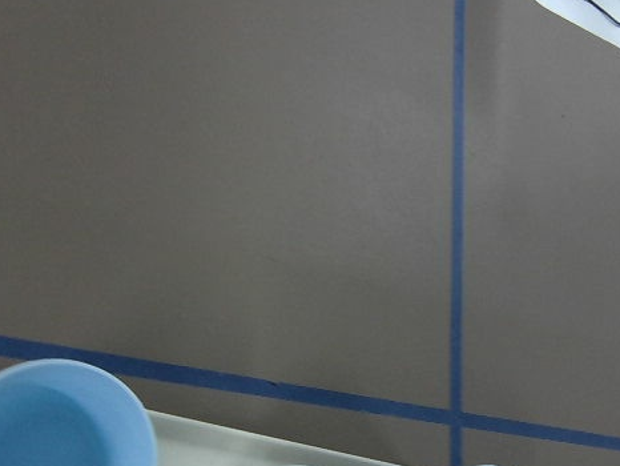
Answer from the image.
Query: Which is closest to the camera between the point at (600,219) and the point at (225,460)?
Result: the point at (225,460)
Query: From the viewpoint of this shot, is the point at (12,320) under 8 inches away? Return a boolean.
Result: false
Query: Is the point at (351,199) set back farther from the camera than the point at (196,460)? Return a boolean.
Result: true
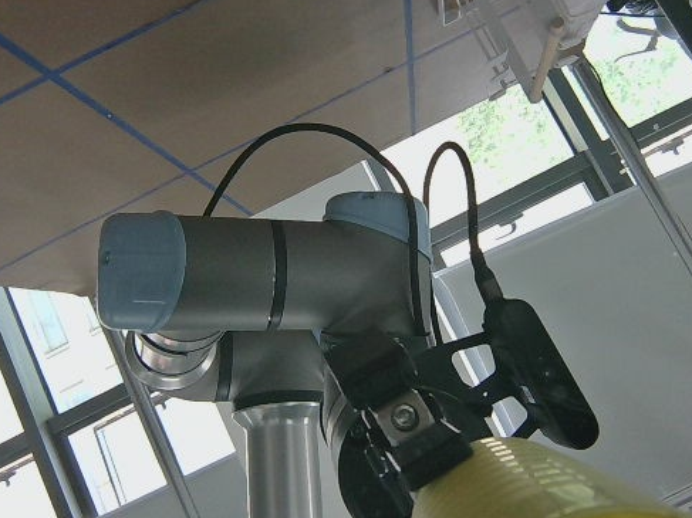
Query: Which is closest to the camera between the point at (412,213) and the point at (192,202)?
Result: the point at (412,213)
Query: From the viewpoint of this shot, is the point at (445,92) under 25 inches away? Return a boolean.
Result: false
Query: Is the point at (117,352) set back farther from the camera than the point at (22,148)? Return a boolean.
Result: true
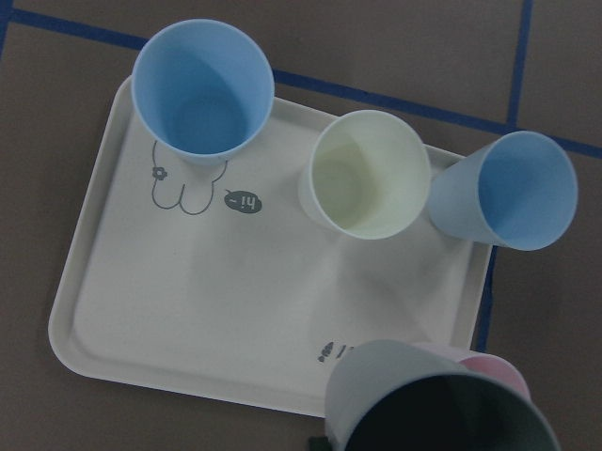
Query: Which is closest to the camera between the point at (170,81) and the point at (548,296)?
Result: the point at (170,81)
Query: From the viewpoint of this shot, is the point at (553,87) under 7 inches away? Return a boolean.
Result: false
Query: Is the point at (50,90) set back farther from the camera than the point at (426,251)? Return a boolean.
Result: false
